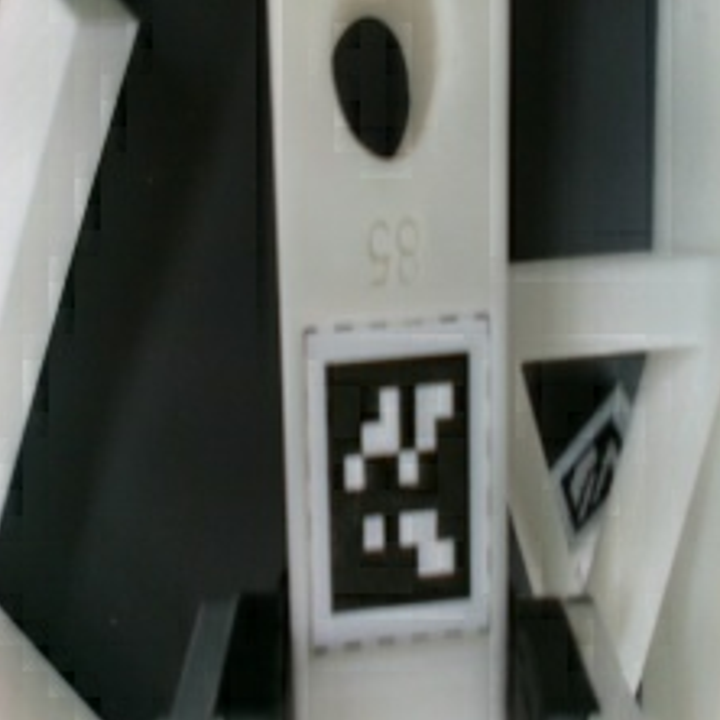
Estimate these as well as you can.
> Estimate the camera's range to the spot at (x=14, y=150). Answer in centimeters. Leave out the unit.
14.5
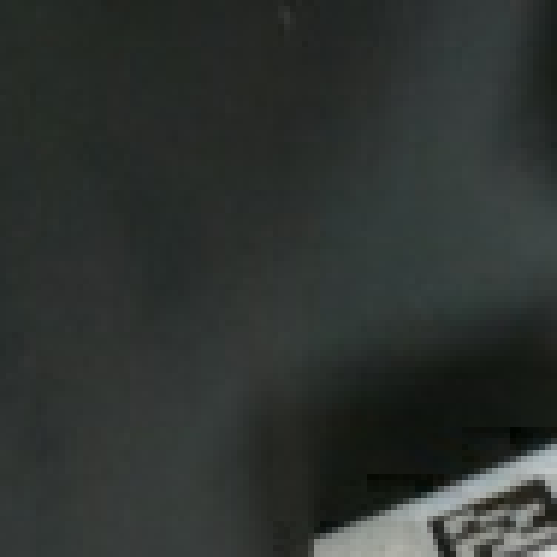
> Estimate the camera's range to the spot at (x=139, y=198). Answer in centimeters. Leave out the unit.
15.5
